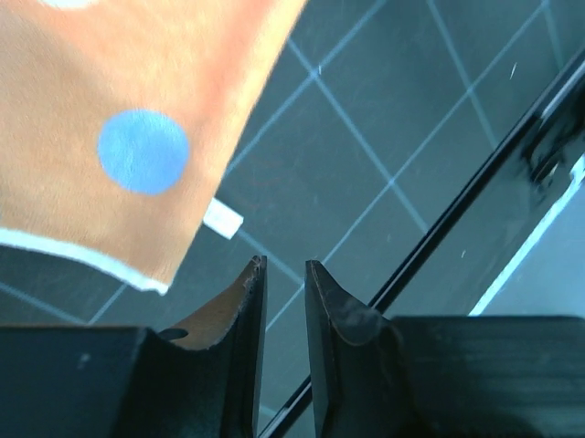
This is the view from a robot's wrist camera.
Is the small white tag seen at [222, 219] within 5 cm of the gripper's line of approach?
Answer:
Nope.
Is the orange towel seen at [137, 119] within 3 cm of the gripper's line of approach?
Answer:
Nope.
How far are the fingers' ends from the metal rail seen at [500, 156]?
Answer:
29.1 cm.
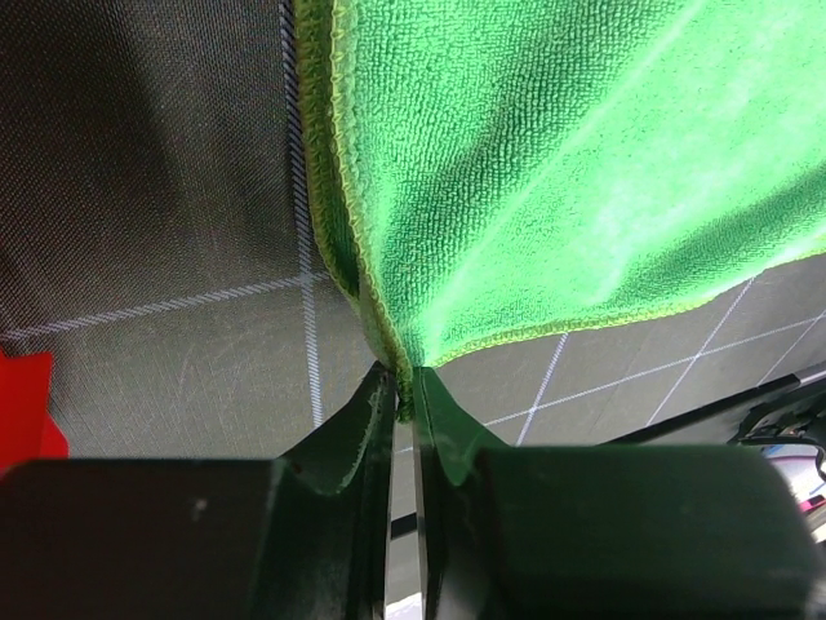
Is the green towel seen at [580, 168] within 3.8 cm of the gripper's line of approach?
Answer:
Nope.
